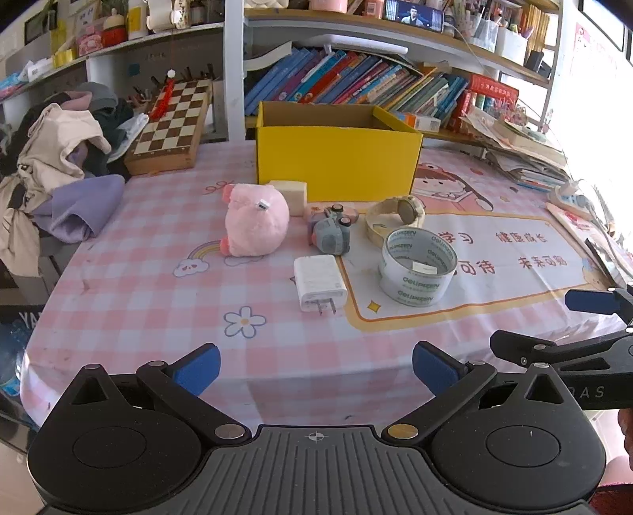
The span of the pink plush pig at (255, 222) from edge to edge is 3 inches.
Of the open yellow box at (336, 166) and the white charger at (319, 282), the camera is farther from the open yellow box.
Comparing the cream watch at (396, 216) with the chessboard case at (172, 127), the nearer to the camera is the cream watch.
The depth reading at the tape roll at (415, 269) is 12 inches.
